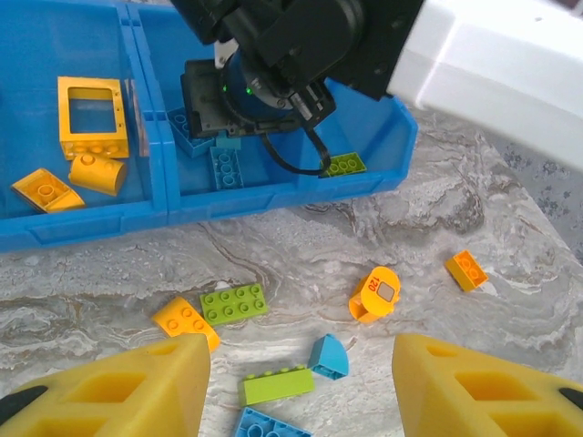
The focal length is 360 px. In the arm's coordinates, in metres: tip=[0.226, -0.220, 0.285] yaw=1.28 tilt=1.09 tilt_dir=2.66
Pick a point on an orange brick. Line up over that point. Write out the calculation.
Orange brick: at (178, 319)
Spot straight below the gripper: (196, 430)
Error right in the picture ≈ -0.031 m
Error up in the picture ≈ 0.087 m
Picture right, in the arm's axes = (cos(yaw), sin(yaw)) = (cos(1.28), sin(1.28)) = (0.287, 0.958)
Picture up, in the arm's axes = (-sin(yaw), cos(yaw)) = (-0.958, 0.287)
Move = error right * picture right + error up * picture up = -0.031 * (0.287, 0.958) + 0.087 * (-0.958, 0.287) = (-0.092, -0.005) m
New position = tip + move = (0.226, -0.220) + (-0.092, -0.005) = (0.134, -0.225) m
Length of the move = sqrt((-0.092)^2 + (-0.005)^2) = 0.092 m
Lined up to begin with (within 0.02 m)? 0.092 >= 0.02, so no
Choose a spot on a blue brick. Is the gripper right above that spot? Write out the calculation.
Blue brick: at (329, 359)
Spot straight below the gripper: (196, 430)
Error right in the picture ≈ 0.112 m
Error up in the picture ≈ 0.060 m
Picture right, in the arm's axes = (cos(yaw), sin(yaw)) = (cos(1.28), sin(1.28)) = (0.287, 0.958)
Picture up, in the arm's axes = (-sin(yaw), cos(yaw)) = (-0.958, 0.287)
Move = error right * picture right + error up * picture up = 0.112 * (0.287, 0.958) + 0.060 * (-0.958, 0.287) = (-0.025, 0.125) m
New position = tip + move = (0.226, -0.220) + (-0.025, 0.125) = (0.201, -0.095) m
Length of the move = sqrt((-0.025)^2 + 0.125^2) = 0.127 m
Lined up (within 0.02 m)? 0.127 >= 0.02, so no
